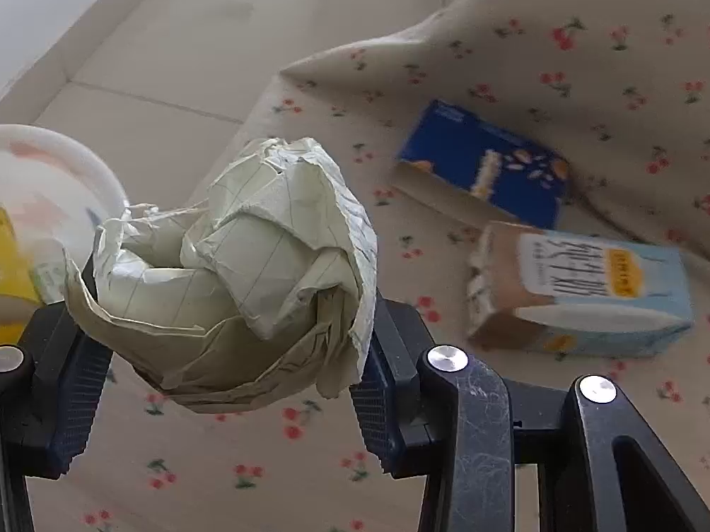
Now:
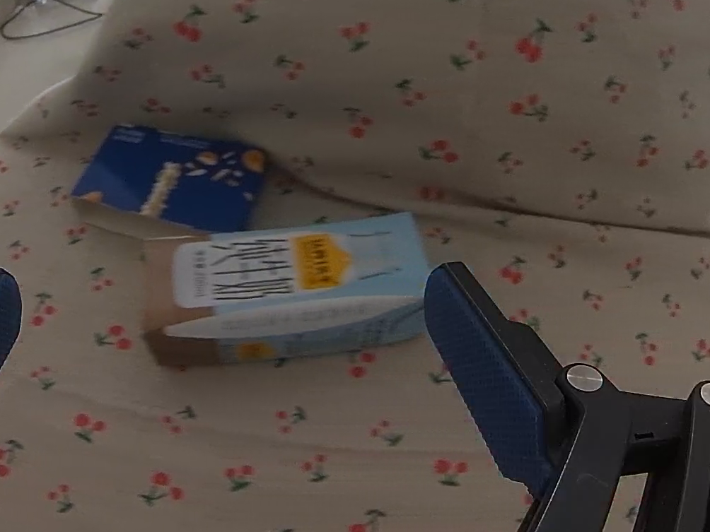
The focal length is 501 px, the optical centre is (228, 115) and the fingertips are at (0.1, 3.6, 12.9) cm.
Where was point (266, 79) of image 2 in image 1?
[607, 102]
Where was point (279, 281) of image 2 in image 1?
[597, 284]
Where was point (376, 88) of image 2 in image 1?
[687, 138]
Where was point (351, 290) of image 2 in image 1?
[644, 303]
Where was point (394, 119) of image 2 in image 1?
[686, 167]
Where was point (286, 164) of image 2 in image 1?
[581, 179]
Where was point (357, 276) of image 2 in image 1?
[647, 293]
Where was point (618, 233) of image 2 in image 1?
out of view
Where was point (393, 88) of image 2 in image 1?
[701, 143]
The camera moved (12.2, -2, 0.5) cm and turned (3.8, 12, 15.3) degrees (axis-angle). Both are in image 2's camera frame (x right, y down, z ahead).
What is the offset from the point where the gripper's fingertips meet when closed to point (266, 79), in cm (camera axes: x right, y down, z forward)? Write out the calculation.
In image 1: (607, 102)
Lens distortion: too large to triangulate
Estimated depth ≈ 22.8 cm
Right of the camera = (x - centre x) × depth / focal length = (266 - 228) × 22.8 / 501 = 1.7 cm
Down from the camera = (y - centre y) × depth / focal length = (79 - 115) × 22.8 / 501 = -1.6 cm
From the fingertips = (right, down, depth) - fingertips = (1.7, -1.6, 22.8) - (0.1, 3.6, 12.9) = (1.6, -5.2, 9.9) cm
If I closed now, would that point be between the fingertips? no
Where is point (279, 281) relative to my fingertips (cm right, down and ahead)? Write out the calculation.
In image 1: (597, 284)
Lens distortion: too large to triangulate
Estimated depth ≈ 19.2 cm
Right of the camera ≈ 2.0 cm
Down from the camera ≈ 6.6 cm
From the fingertips = (right, down, depth) - fingertips = (2.0, 6.6, 19.2) - (0.1, 3.6, 12.9) = (1.9, 3.0, 6.3) cm
If I closed now, would that point be between the fingertips? no
